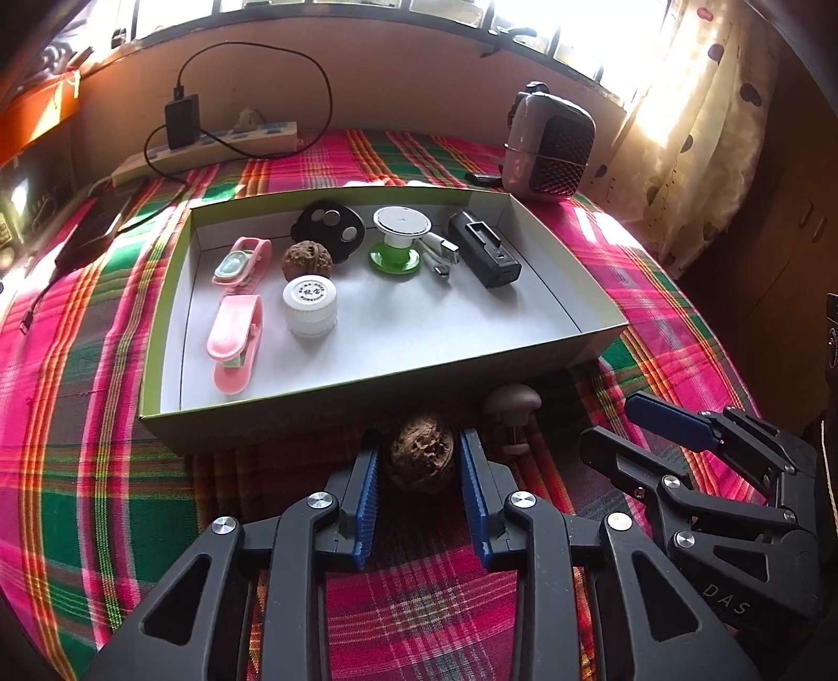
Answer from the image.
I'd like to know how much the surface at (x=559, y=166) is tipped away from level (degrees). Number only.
86
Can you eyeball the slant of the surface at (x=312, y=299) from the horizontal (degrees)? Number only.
0
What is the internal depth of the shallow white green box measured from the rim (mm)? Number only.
35
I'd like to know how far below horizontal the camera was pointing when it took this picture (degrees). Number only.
49
